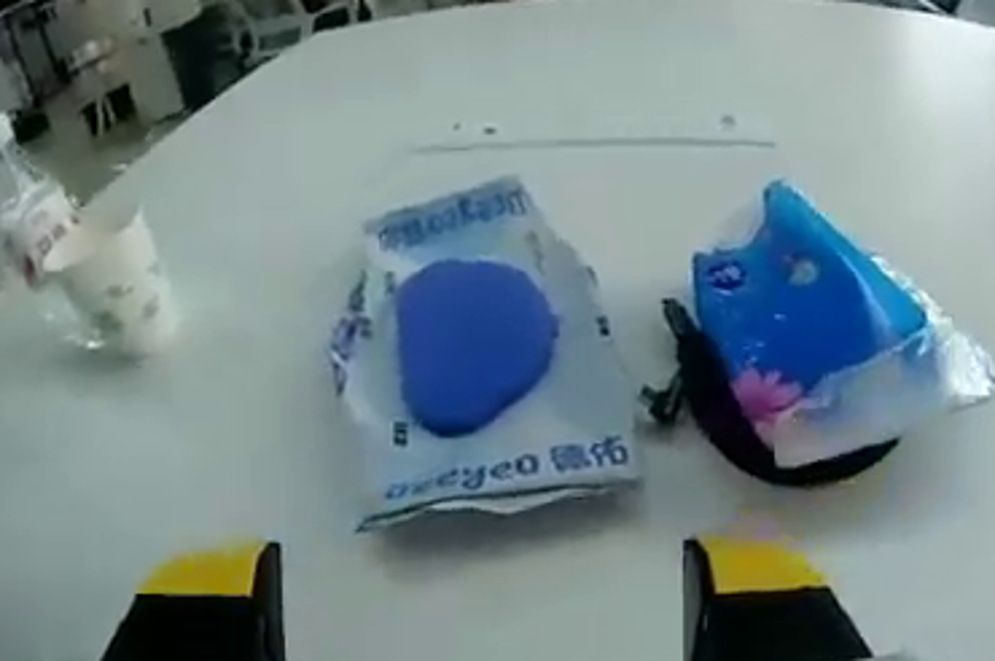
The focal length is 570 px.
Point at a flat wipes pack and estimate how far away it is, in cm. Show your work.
Location: (482, 347)
Edge pixels: (335, 378), (610, 325)
Span in pixels = √((610 − 335)² + (378 − 325)²) = 280 px
Real span ≈ 12.5 cm
Depth = focal length × real span ÷ span in pixels = 570 × 12.5 ÷ 280 = 25.4 cm
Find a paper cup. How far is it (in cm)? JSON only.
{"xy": [116, 283], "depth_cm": 27.7}
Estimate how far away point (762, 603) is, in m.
0.071
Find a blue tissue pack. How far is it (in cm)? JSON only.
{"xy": [829, 329], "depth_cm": 17.1}
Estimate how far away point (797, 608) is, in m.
0.067
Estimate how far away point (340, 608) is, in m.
0.179
